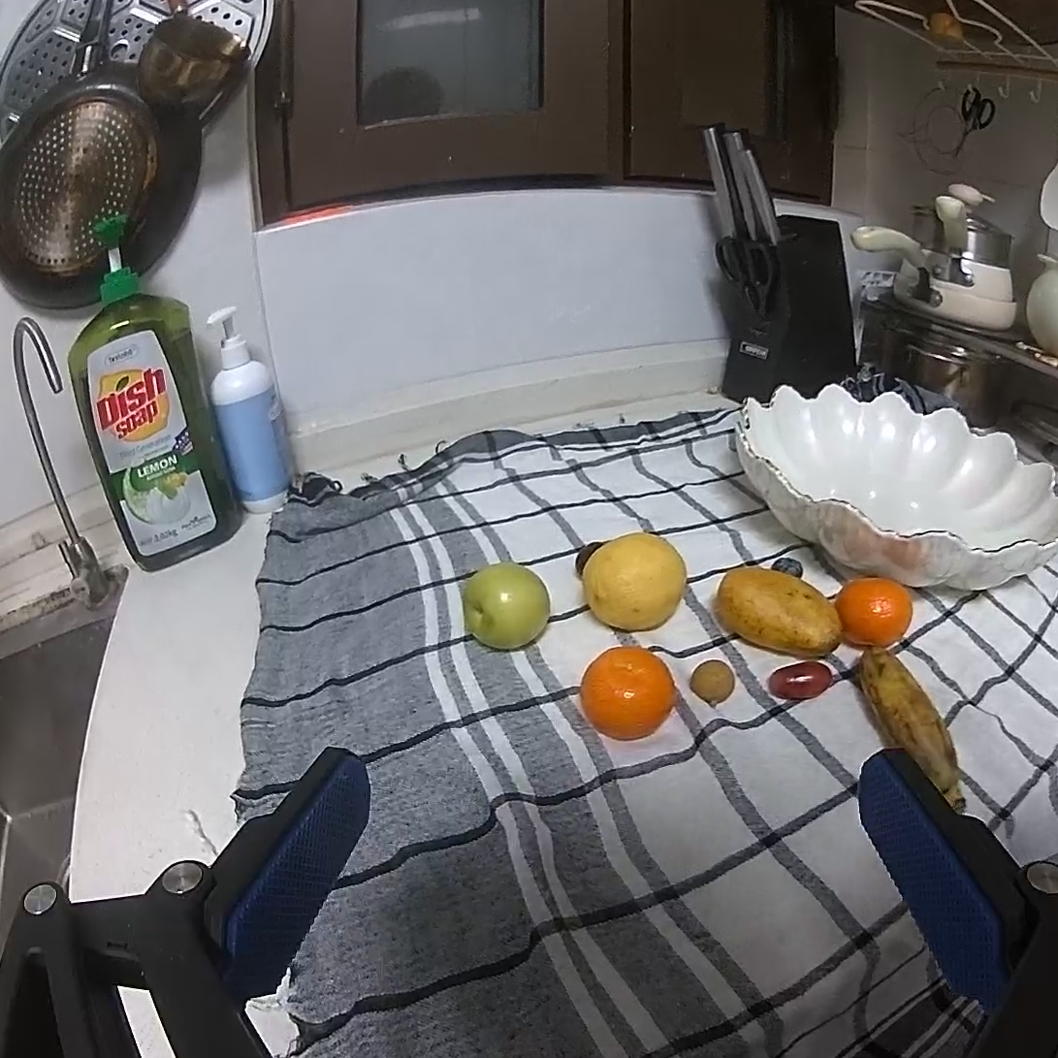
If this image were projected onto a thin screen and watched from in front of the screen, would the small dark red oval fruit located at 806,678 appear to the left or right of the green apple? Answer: right
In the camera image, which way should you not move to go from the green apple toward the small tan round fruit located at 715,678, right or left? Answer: left
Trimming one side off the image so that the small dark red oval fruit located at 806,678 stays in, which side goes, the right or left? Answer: left
